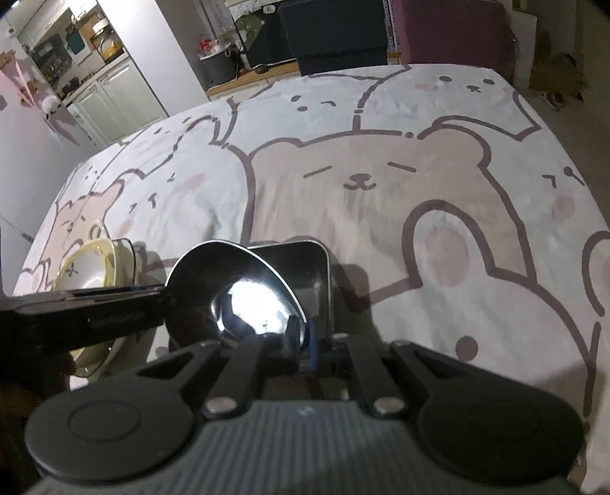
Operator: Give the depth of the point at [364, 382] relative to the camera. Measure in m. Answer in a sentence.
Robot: Measured from the camera, the point at [364, 382] is 0.07 m away.
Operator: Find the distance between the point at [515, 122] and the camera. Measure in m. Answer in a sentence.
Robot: The distance from the camera to the point at [515, 122] is 0.30 m.
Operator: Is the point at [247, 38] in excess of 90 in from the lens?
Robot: no
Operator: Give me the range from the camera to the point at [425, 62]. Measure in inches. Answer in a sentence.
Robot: Relative to the camera, the point at [425, 62] sits at a depth of 52 in.
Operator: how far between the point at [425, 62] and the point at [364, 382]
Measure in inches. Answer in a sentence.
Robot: The actual distance between the point at [425, 62] and the point at [364, 382] is close to 76 in.
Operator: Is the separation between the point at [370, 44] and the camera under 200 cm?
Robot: yes
